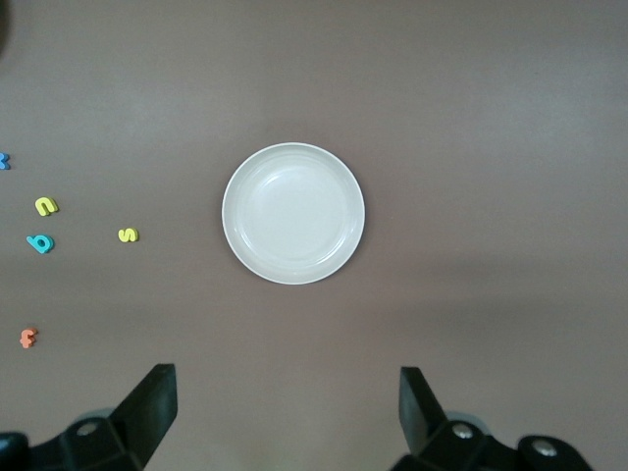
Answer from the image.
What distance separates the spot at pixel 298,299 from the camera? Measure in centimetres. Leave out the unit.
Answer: 57.2
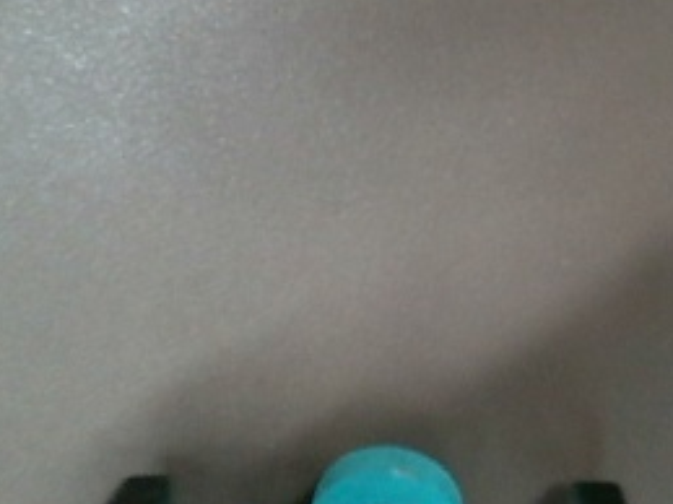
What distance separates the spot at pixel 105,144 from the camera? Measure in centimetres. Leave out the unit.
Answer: 15.2
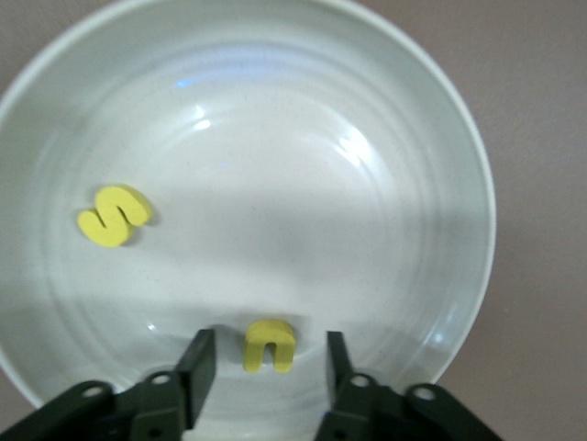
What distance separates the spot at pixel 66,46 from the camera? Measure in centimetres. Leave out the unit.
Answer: 10.5
